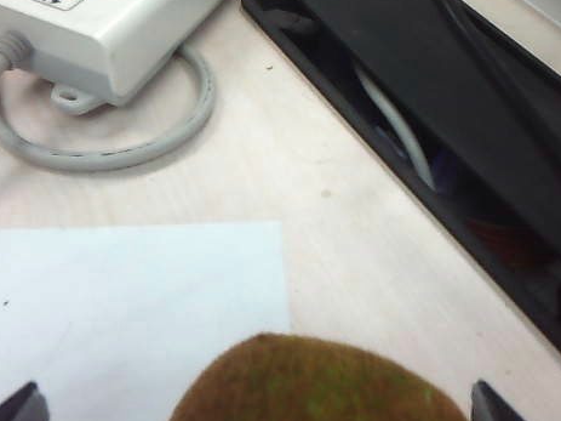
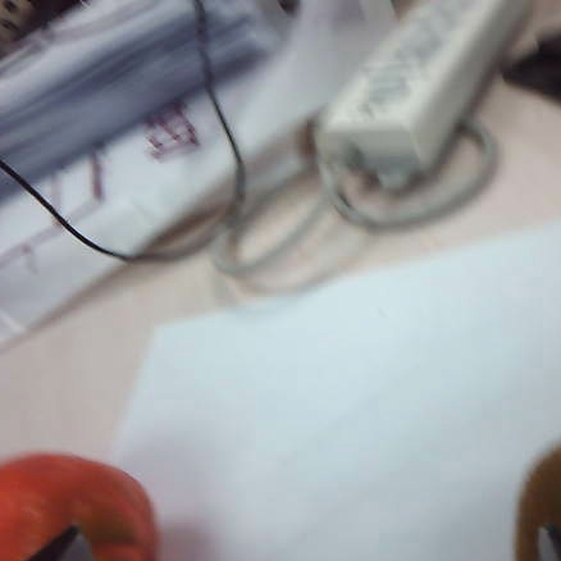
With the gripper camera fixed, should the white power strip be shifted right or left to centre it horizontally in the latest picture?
left
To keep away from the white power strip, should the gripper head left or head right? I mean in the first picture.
right
